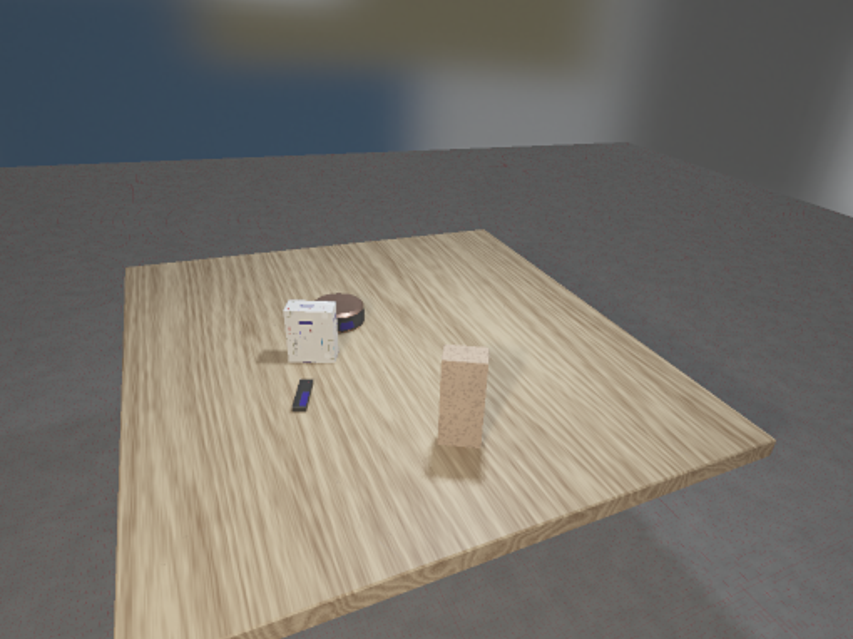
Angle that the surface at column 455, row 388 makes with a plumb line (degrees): 0
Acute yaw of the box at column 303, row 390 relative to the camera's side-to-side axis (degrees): 89
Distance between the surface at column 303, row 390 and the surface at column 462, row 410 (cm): 23
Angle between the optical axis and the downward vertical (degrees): 62
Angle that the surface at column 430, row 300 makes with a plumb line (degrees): 90
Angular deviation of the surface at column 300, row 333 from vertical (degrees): 0
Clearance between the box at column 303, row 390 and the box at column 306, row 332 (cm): 5
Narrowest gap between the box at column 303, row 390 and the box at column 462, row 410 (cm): 18
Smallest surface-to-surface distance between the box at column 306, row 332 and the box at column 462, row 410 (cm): 21
